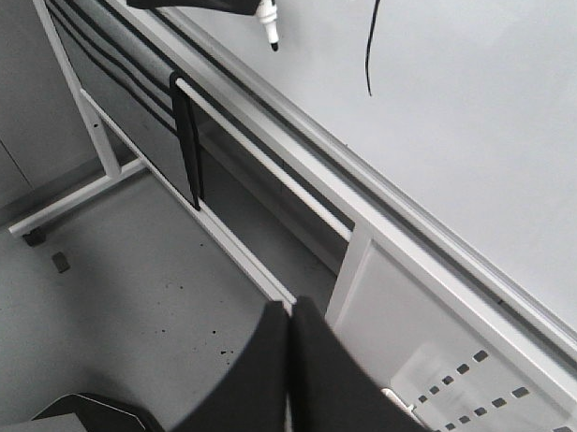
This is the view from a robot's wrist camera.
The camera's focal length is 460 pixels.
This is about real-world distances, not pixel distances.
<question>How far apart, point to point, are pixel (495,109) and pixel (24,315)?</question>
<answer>Roughly 1.214m.</answer>
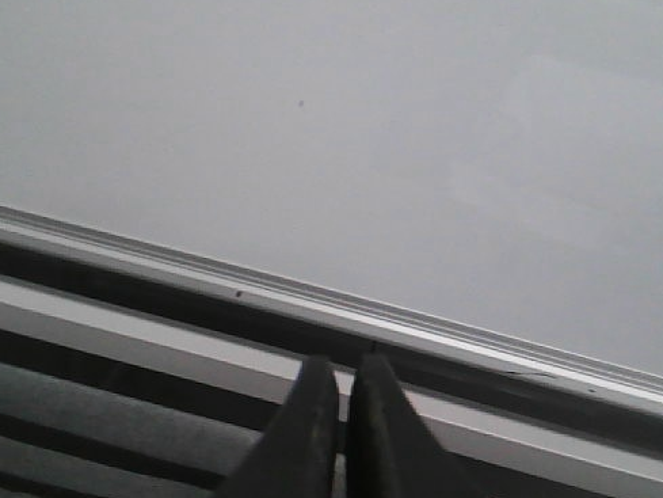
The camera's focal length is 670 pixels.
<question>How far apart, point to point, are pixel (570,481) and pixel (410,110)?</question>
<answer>Roughly 0.201m.</answer>
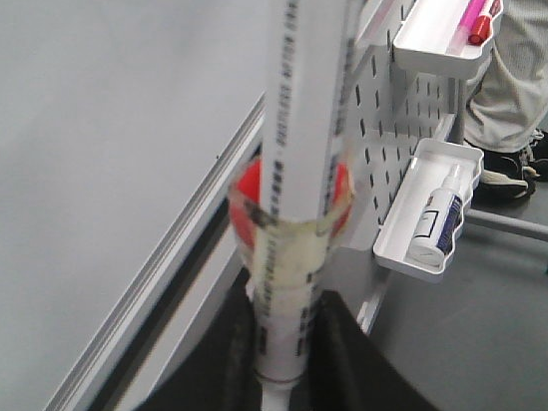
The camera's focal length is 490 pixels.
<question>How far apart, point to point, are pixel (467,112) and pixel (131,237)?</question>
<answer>Roughly 0.924m.</answer>
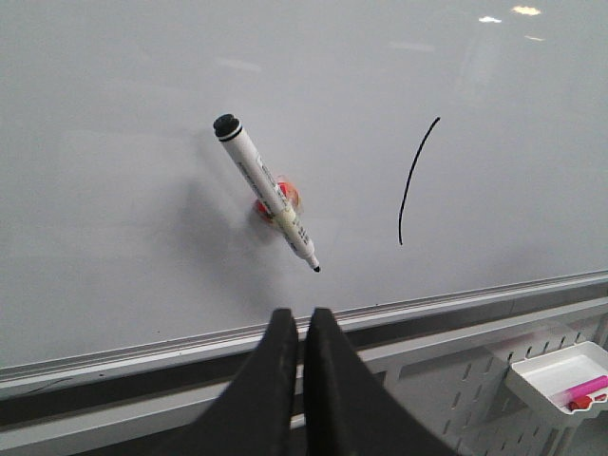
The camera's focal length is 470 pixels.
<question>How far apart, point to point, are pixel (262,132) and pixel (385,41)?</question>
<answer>Roughly 0.103m.</answer>
